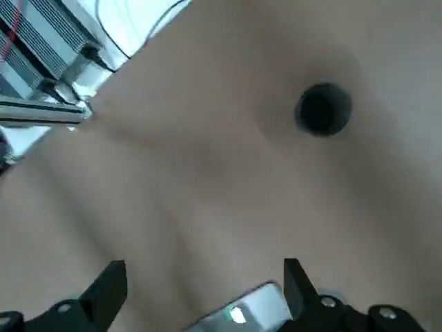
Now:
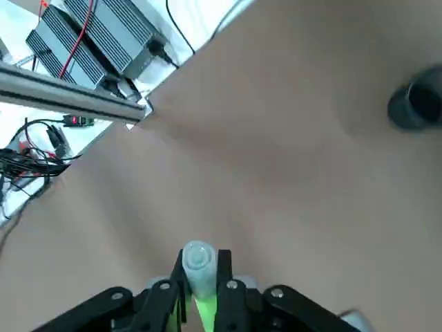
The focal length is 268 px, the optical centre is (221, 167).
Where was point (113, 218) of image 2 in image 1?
[62, 215]
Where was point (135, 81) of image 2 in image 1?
[72, 84]
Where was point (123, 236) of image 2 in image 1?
[72, 231]
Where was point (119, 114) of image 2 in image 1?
[57, 120]
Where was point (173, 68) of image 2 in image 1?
[109, 73]
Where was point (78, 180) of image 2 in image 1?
[23, 180]
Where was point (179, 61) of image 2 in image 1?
[115, 66]
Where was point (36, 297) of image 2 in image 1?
out of view
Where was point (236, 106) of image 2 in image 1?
[169, 109]
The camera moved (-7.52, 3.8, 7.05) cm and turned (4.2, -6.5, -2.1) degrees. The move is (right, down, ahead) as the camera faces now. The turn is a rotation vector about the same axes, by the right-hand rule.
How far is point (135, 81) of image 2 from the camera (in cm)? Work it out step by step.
In image 1: (72, 84)
Lens distortion: small
With the camera's turn undone = (72, 84) rotated by (-4.2, 6.5, 2.1) degrees = (115, 104)
Shift in y = 104 - 81 = 23 px
Pixels from centre = 104 - 167 = -63 px
Depth = (focal length × move down - pixels from centre × move ahead) / shift = (268 × 3.8 - (-63) × 7.05) / 23 = (1018.4 - (-444.15)) / 23 = 1462.55 / 23 = 63.6 cm
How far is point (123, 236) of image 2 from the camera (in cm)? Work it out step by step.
In image 1: (72, 231)
Lens distortion: small
With the camera's turn undone = (72, 231) rotated by (-4.2, 6.5, 2.1) degrees = (105, 243)
Shift in x = 105 - 123 = -18 px
Pixels from centre = 105 - 221 = -116 px
Depth = (focal length × move right - pixels from centre × move ahead) / shift = (268 × (-7.52) - (-116) × 7.05) / (-18) = (-2015.36 - (-817.8)) / (-18) = -1197.56 / (-18) = 66.5 cm
